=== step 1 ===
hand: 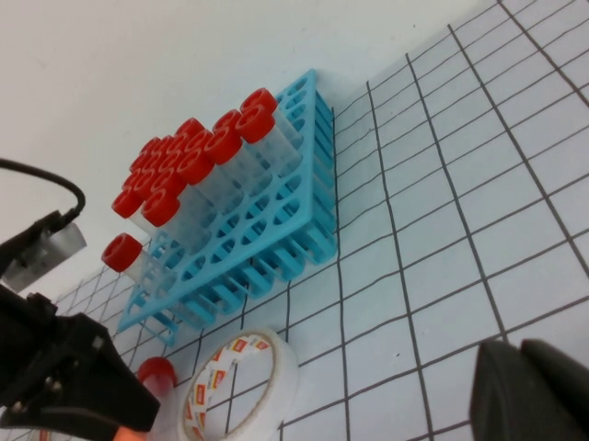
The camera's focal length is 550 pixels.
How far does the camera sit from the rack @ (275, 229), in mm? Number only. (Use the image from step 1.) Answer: 375
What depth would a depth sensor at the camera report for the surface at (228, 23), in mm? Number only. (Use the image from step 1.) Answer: 525
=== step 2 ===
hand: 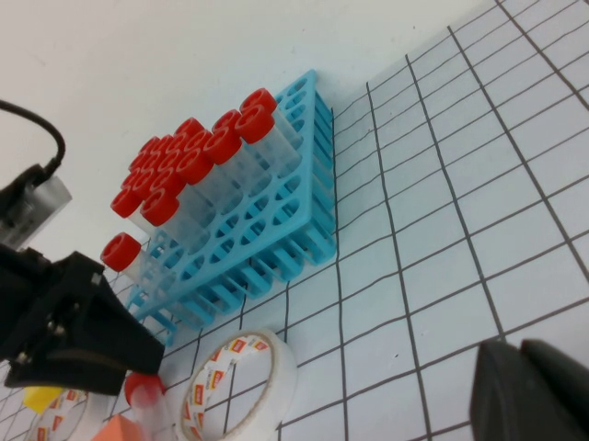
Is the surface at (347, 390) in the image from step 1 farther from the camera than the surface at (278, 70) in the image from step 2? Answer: Nope.
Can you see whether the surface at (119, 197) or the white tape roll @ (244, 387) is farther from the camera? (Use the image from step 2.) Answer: surface at (119, 197)
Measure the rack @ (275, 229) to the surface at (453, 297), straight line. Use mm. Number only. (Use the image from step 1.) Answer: 126
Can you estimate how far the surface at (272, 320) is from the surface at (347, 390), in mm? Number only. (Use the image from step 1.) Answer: 97
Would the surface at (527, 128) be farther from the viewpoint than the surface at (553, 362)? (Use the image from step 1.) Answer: Yep.
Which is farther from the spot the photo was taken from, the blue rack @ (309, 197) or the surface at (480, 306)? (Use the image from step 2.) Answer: blue rack @ (309, 197)
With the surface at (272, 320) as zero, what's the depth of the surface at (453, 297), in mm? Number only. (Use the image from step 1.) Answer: -87
